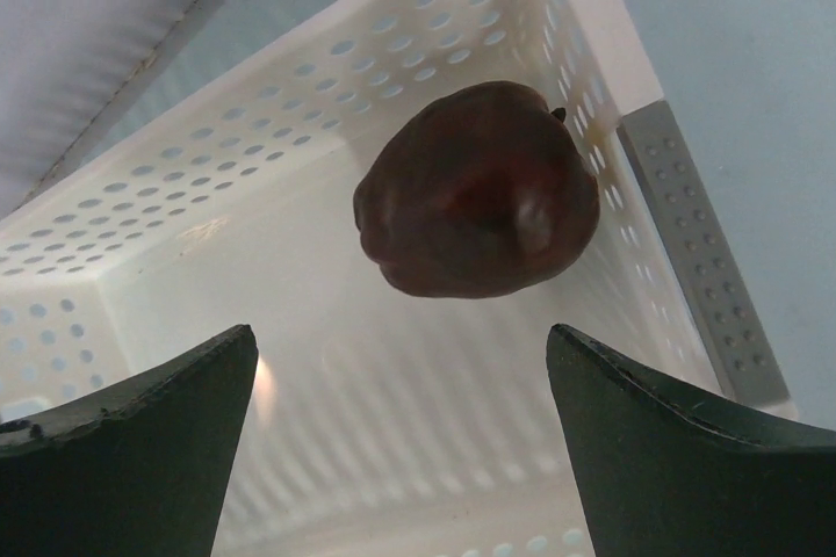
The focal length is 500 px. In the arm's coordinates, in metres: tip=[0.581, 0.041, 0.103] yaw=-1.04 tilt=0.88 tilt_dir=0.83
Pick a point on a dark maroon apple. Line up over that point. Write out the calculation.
Dark maroon apple: pixel (478, 196)
Going straight down, the gripper lands at: (462, 309)
Offset right in the picture ≈ 0.022 m
Offset up in the picture ≈ 0.042 m
Picture right, in the arm's axes = (cos(yaw), sin(yaw)) = (cos(-1.04), sin(-1.04)) = (0.506, -0.862)
Picture up, in the arm's axes = (-sin(yaw), cos(yaw)) = (0.862, 0.506)
Move = offset right * picture right + offset up * picture up = 0.022 * (0.506, -0.862) + 0.042 * (0.862, 0.506) = (0.047, 0.002) m
Target = tip + move = (0.581, 0.041) + (0.047, 0.002) = (0.628, 0.043) m
Length of the move = sqrt(0.047^2 + 0.002^2) = 0.047 m
Lined up to begin with (within 0.02 m)? 0.047 >= 0.02, so no
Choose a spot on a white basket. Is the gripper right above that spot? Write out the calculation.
White basket: pixel (403, 461)
Going straight down, the gripper lands at: (462, 309)
Offset right in the picture ≈ -0.029 m
Offset up in the picture ≈ -0.075 m
Picture right, in the arm's axes = (cos(yaw), sin(yaw)) = (cos(-1.04), sin(-1.04)) = (0.506, -0.862)
Picture up, in the arm's axes = (-sin(yaw), cos(yaw)) = (0.862, 0.506)
Move = offset right * picture right + offset up * picture up = -0.029 * (0.506, -0.862) + (-0.075) * (0.862, 0.506) = (-0.079, -0.013) m
Target = tip + move = (0.581, 0.041) + (-0.079, -0.013) = (0.502, 0.028) m
Length of the move = sqrt((-0.079)^2 + (-0.013)^2) = 0.080 m
Lined up (within 0.02 m)? 0.080 >= 0.02, so no
